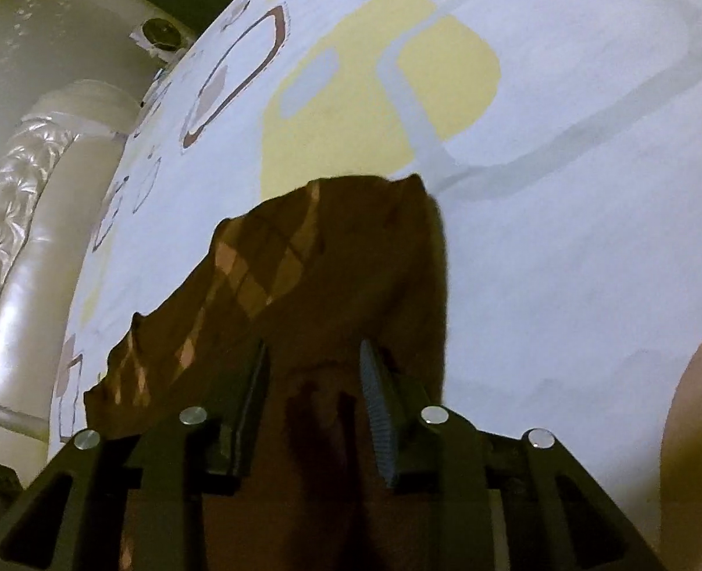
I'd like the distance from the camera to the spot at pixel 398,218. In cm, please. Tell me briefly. I'd estimate 13.7cm.
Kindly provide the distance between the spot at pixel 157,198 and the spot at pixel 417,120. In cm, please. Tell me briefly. That's roughly 44.0cm.
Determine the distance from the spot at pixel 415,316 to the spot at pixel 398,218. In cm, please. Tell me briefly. Just about 4.0cm.
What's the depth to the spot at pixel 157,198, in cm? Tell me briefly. The spot at pixel 157,198 sits about 45.9cm away.
